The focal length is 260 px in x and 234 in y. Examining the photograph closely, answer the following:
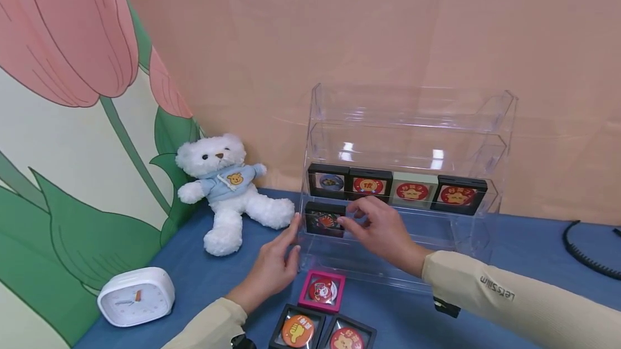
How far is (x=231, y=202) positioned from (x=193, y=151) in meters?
0.152

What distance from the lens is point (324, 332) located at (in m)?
0.409

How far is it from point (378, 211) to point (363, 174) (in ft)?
0.285

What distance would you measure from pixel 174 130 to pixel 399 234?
53.3 centimetres

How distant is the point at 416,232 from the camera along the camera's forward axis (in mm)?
571

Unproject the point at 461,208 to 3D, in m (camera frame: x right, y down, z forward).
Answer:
(0.254, 0.064, 0.432)

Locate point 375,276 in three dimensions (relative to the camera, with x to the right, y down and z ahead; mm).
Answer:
(120, 209, 484)

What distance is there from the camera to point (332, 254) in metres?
0.570

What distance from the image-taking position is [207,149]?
60.0 cm

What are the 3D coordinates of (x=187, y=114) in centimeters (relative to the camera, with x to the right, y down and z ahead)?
(-28.7, -15.7, 63.3)

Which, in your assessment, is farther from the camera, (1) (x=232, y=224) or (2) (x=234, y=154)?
(2) (x=234, y=154)

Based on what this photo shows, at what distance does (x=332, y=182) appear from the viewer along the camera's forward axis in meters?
0.469

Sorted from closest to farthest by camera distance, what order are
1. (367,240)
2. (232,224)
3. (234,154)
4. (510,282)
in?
(510,282)
(367,240)
(232,224)
(234,154)

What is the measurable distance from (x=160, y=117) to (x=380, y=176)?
47.4cm

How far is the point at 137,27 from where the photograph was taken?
0.492 m

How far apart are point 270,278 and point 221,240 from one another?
0.167m

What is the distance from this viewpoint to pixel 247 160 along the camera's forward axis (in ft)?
2.376

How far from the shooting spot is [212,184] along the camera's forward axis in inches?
23.98

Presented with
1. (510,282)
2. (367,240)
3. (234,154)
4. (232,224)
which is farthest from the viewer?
(234,154)

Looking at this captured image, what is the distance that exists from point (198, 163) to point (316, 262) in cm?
34.8

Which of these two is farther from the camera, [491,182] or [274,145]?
[274,145]

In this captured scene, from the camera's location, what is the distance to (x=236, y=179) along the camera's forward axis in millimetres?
618

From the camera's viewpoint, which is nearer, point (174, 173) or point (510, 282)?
point (510, 282)
